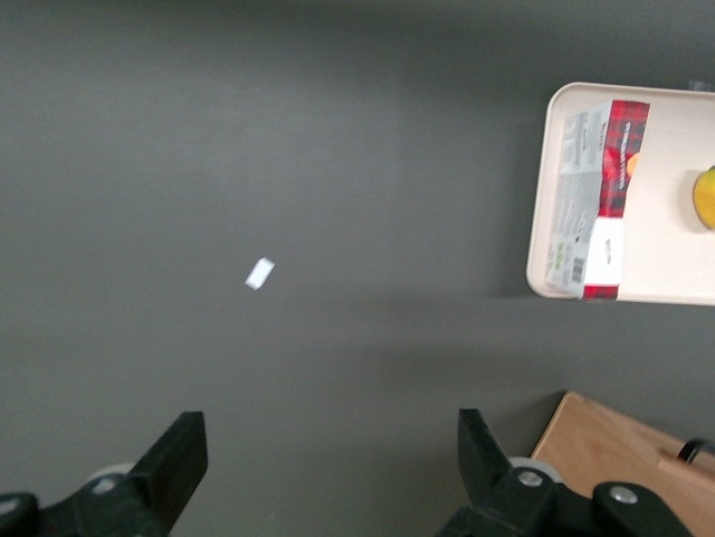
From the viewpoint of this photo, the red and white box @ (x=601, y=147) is 44.7 centimetres away.
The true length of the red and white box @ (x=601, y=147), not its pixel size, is 20.5 centimetres.
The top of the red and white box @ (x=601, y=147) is 11.0 centimetres above the tabletop.
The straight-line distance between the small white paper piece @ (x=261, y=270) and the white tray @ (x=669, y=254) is 53.4 centimetres.
